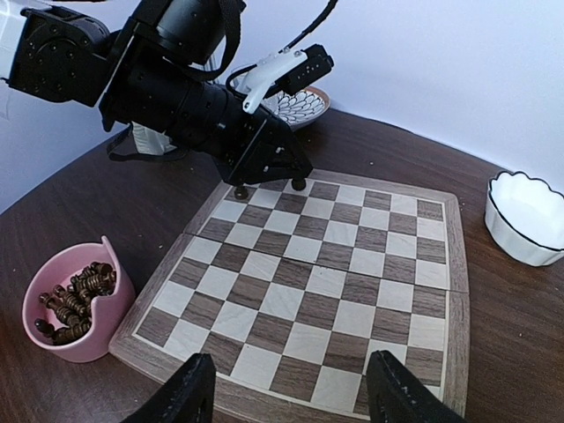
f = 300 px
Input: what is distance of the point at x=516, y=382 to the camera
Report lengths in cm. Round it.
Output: About 18cm from the camera.
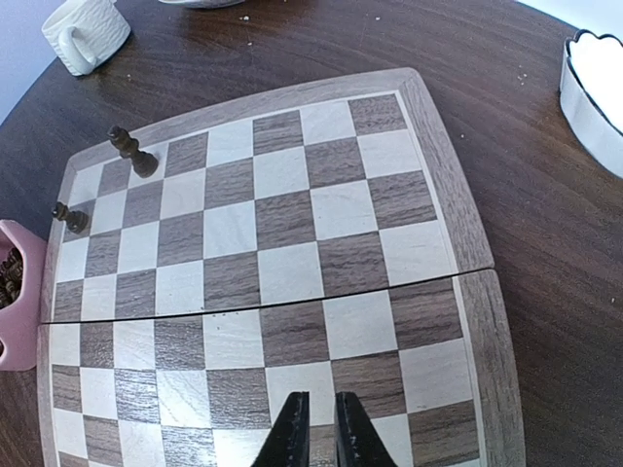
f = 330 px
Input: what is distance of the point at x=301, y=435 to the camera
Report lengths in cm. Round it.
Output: About 7cm from the camera.
